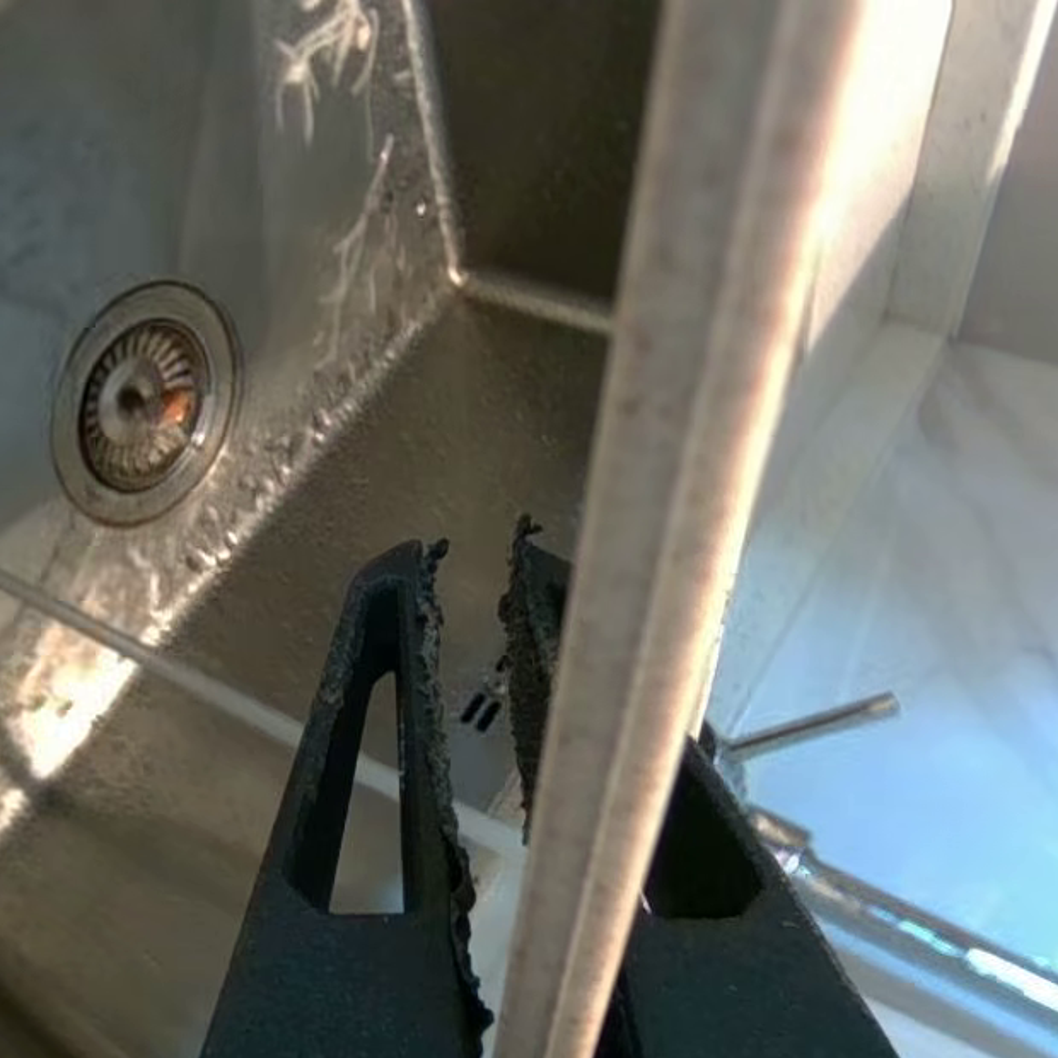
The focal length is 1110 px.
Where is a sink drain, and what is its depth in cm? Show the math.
Position in the image: (152, 369)
Opposite edges: (110, 521), (178, 284)
Span in pixels = sqrt((178 - 110)**2 + (521 - 284)**2) = 247 px
True span ~ 11.3 cm
Distance from the camera = focal length * true span / span in pixels = 1110 * 11.3 / 247 = 50.8 cm
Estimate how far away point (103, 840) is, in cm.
51.9
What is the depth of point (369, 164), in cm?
57.2
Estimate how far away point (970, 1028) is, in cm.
50.3
